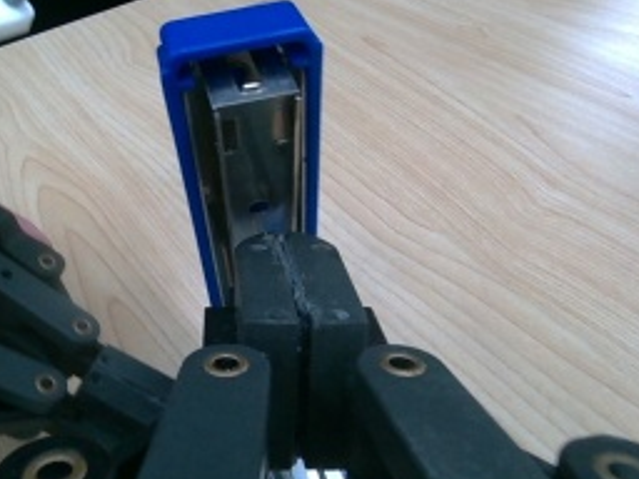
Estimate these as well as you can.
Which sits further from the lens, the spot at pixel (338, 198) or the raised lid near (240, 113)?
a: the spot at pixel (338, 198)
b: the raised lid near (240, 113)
a
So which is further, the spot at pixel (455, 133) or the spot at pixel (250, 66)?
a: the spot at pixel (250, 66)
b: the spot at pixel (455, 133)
b
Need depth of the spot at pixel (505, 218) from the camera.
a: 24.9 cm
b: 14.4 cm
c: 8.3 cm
a
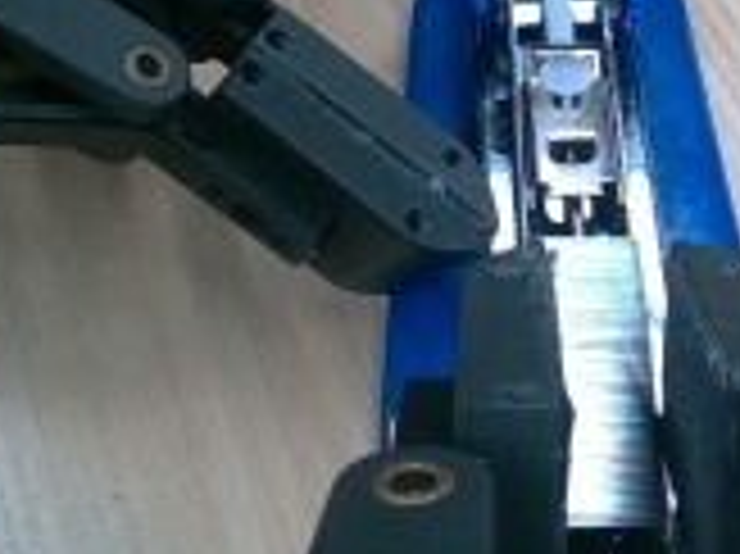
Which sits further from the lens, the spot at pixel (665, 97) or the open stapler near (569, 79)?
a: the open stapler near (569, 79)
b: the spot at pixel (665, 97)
b
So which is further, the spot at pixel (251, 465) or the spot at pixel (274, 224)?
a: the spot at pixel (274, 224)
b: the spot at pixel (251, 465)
b
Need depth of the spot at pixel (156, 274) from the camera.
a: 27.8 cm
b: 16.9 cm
b
